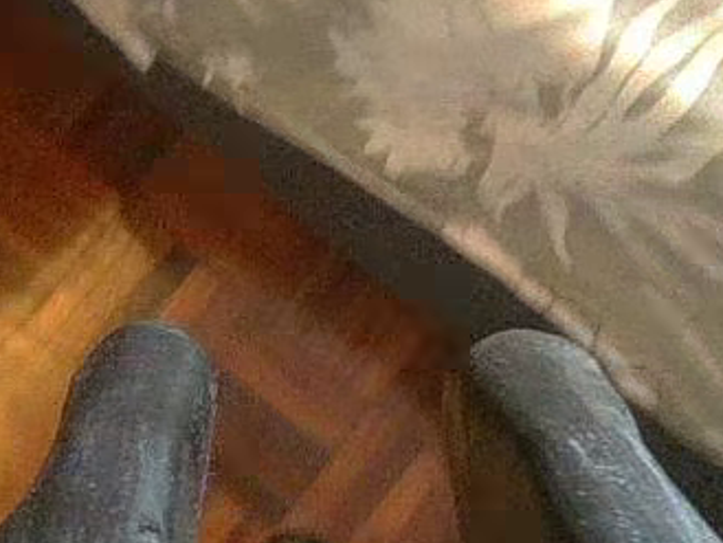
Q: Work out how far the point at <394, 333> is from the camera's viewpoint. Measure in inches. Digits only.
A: 27.4
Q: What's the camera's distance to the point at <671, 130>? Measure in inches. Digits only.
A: 12.1
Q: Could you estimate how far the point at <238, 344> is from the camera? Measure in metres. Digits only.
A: 0.681
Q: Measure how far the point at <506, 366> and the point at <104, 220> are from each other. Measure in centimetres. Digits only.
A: 63.3
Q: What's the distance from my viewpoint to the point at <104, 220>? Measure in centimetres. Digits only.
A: 68.5
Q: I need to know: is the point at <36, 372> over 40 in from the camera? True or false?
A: False.
